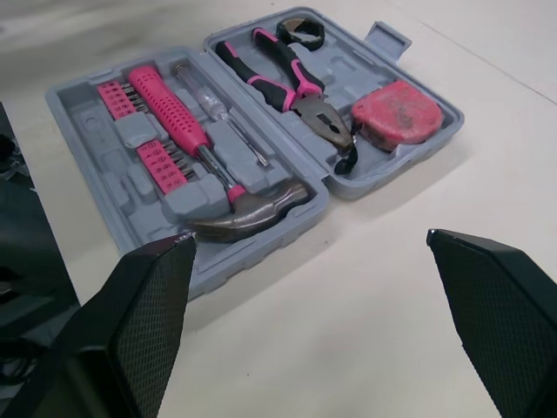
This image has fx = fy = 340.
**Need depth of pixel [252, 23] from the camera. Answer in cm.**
31.8 centimeters

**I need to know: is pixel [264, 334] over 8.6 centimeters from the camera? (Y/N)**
Y

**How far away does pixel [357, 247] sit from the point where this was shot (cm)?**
20.7 centimeters

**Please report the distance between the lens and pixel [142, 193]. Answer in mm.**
209 millimeters

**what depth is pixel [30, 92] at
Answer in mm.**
283 millimeters

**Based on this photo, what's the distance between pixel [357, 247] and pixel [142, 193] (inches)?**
5.3 inches

